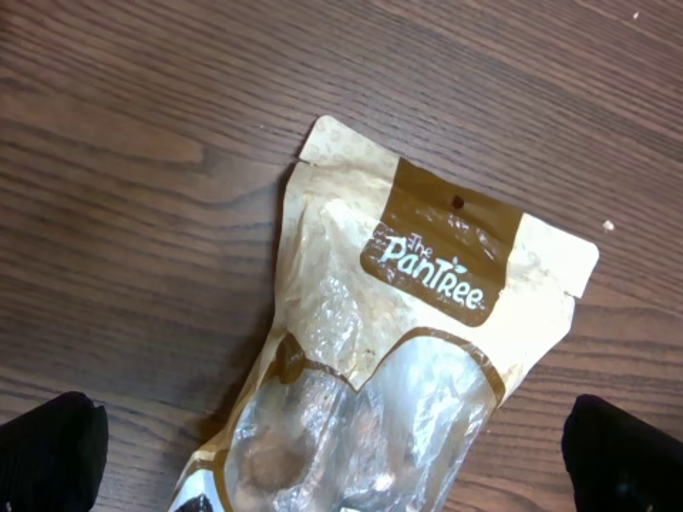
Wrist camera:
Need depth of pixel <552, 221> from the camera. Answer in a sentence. The z-distance from the camera to pixel <552, 221> is 25 centimeters.
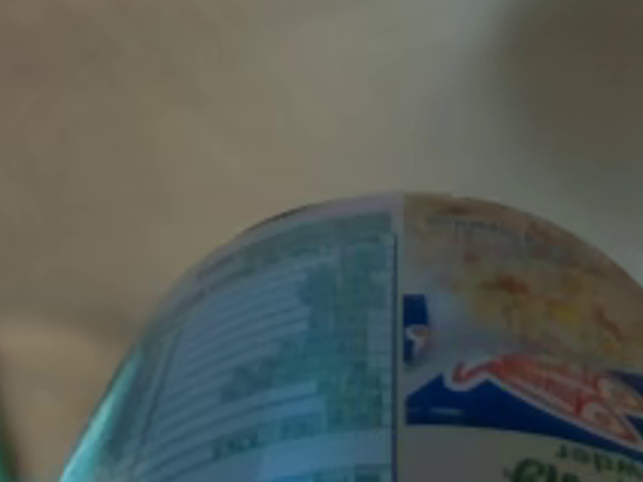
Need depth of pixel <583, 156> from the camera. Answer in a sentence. The z-distance from the camera to pixel <583, 156> is 22 centimeters.
